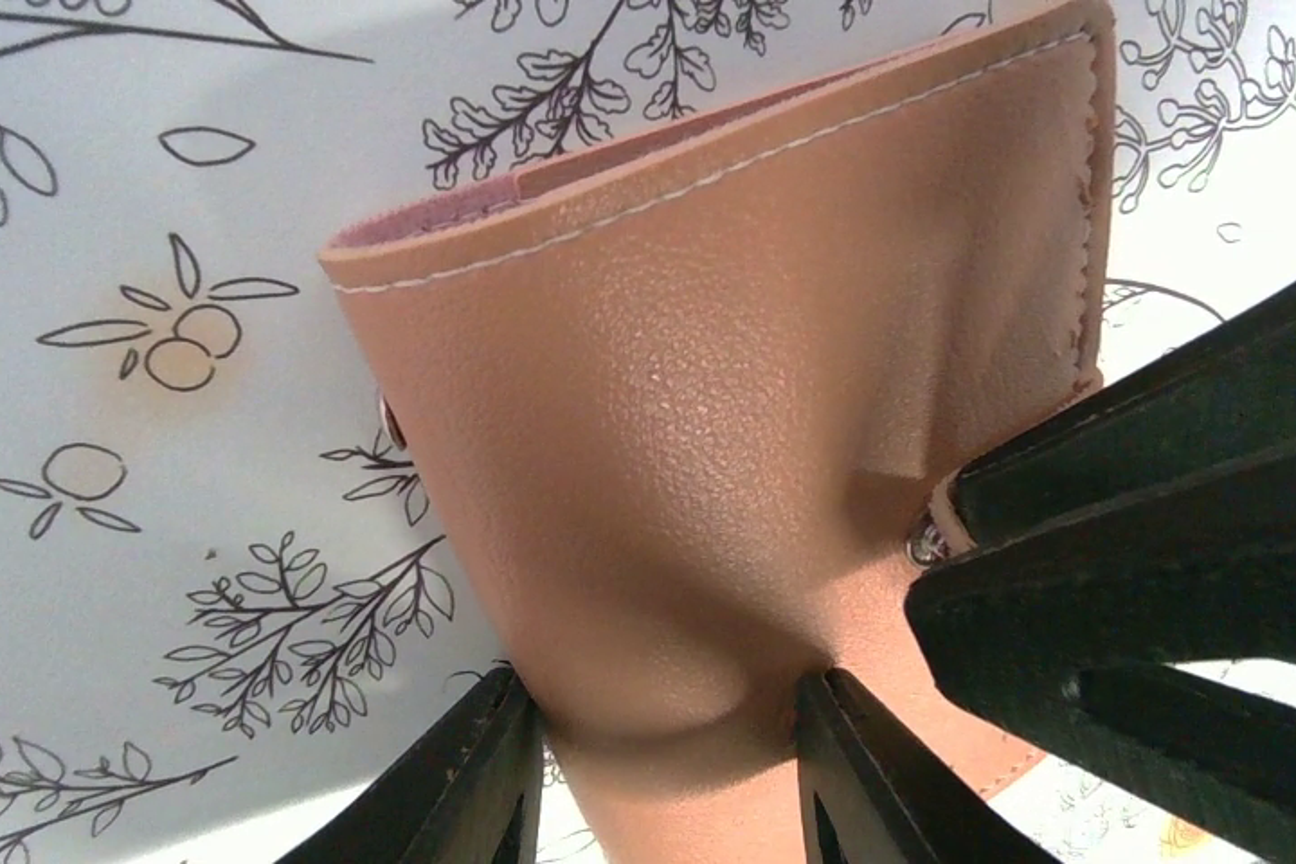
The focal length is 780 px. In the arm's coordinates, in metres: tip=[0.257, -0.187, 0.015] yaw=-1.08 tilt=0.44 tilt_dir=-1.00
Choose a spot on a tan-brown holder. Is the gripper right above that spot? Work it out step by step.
Tan-brown holder: pixel (711, 328)
Spot straight below the gripper: (675, 711)
Offset right in the image: about 0.000 m
Offset up in the image: about 0.050 m
Image right, in the arm's axes = (cos(yaw), sin(yaw)) = (cos(-1.08), sin(-1.08)) = (0.471, -0.882)
Image up, in the arm's axes = (-sin(yaw), cos(yaw)) = (0.882, 0.471)
Move = offset right * image right + offset up * image up = 0.000 * (0.471, -0.882) + 0.050 * (0.882, 0.471) = (0.044, 0.024) m
New position = tip + move = (0.257, -0.187) + (0.044, 0.024) = (0.301, -0.163) m
Length of the move = sqrt(0.044^2 + 0.024^2) = 0.050 m
Lined up (within 0.02 m)? 0.050 >= 0.02, so no
